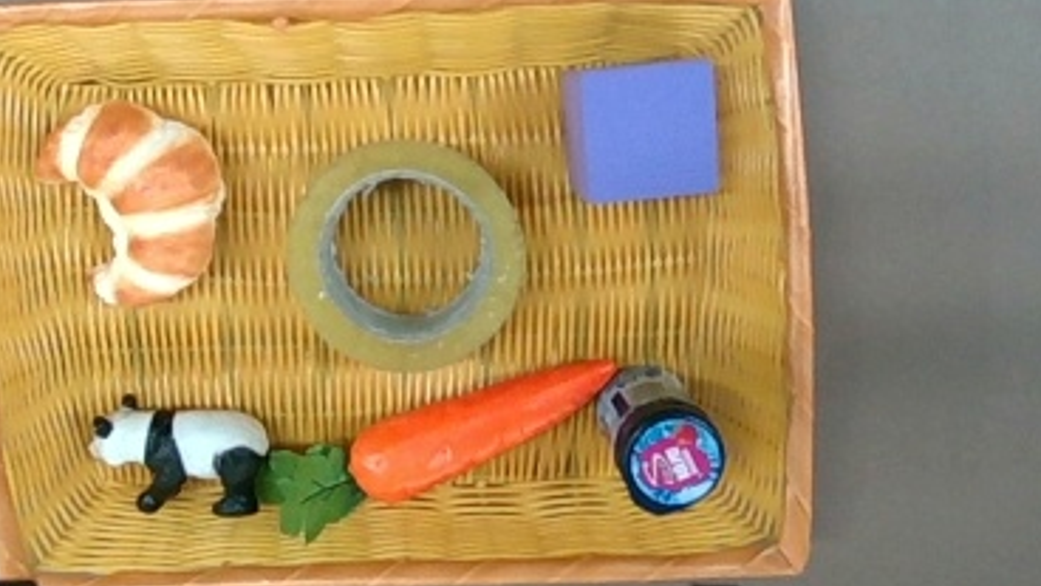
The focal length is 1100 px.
Is pulling the tape located at (371, 335) to the right in the photo a way to move it away from the purple block located at (640, 123)?
No.
If a robot planned a grasp for the tape located at (371, 335) assuming it was the size of the basket located at (691, 287), would it underestimate or overestimate the object's width?
Overestimate.
If a caption for this image read 'the tape located at (371, 335) is on the right, the purple block located at (640, 123) is on the left', would the caption contain an error?
Yes.
When adding a border on one side to centre the basket located at (691, 287), which side is left without a border, right or left?
Left.
